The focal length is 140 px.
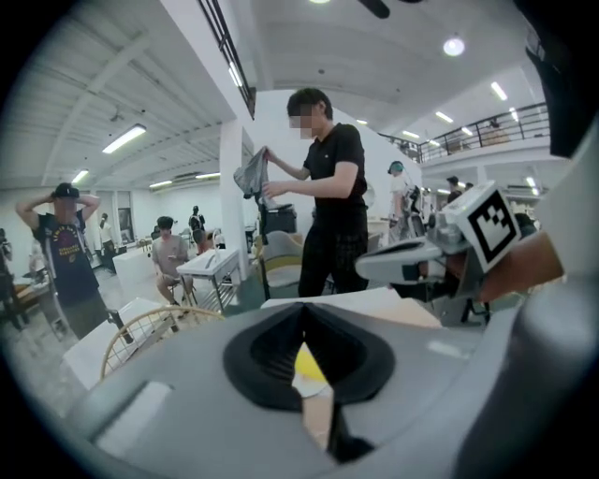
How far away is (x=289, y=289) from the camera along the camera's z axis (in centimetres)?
174.5

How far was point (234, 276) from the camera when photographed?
6.322ft

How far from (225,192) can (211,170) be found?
3353mm

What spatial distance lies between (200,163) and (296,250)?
14.018 feet

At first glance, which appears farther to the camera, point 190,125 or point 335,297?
point 190,125

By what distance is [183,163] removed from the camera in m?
3.160

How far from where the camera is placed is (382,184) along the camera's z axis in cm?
284.2

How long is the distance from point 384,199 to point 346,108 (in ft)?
18.455

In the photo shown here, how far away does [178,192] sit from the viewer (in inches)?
174.67

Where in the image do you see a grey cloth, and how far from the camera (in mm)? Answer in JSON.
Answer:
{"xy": [251, 175], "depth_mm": 1049}

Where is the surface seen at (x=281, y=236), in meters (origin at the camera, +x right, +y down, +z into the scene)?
(-0.218, 0.027, 1.500)

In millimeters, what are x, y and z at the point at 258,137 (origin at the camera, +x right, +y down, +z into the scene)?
(-867, -1945, 2479)

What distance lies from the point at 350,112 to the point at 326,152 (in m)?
7.670

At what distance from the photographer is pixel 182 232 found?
4.718 metres

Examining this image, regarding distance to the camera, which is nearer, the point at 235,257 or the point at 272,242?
the point at 272,242

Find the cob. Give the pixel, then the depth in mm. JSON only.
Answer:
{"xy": [309, 364], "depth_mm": 280}

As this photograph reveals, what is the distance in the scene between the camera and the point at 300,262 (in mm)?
1487

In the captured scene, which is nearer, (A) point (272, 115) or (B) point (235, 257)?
(B) point (235, 257)

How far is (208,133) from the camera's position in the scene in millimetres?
1936
